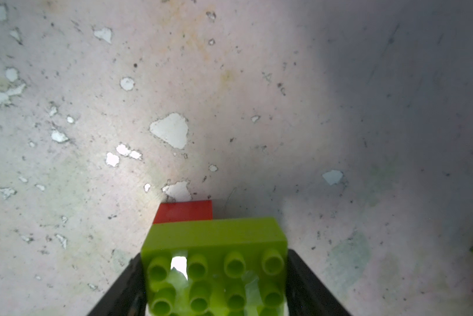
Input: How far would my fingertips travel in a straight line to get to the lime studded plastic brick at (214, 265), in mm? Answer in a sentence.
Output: The straight-line distance between the gripper tips and the lime studded plastic brick at (214, 265) is 14 millimeters.
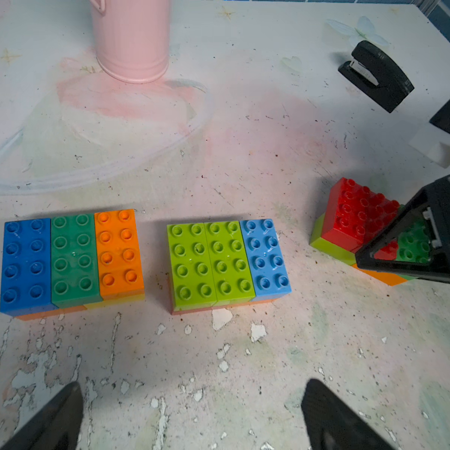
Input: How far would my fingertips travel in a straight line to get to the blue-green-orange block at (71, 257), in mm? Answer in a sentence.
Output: The straight-line distance between the gripper tips and the blue-green-orange block at (71, 257) is 135 millimeters.
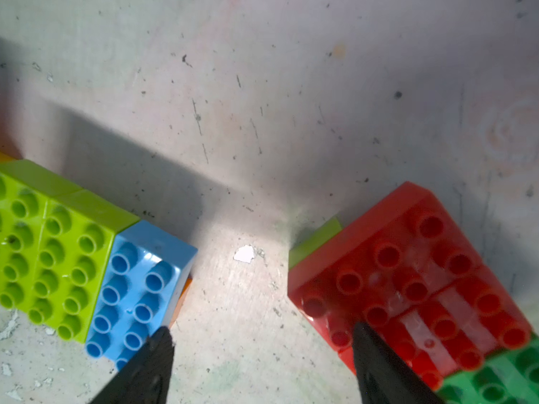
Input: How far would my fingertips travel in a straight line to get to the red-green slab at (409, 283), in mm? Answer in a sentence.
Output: The straight-line distance between the gripper tips and the red-green slab at (409, 283) is 60 millimeters.
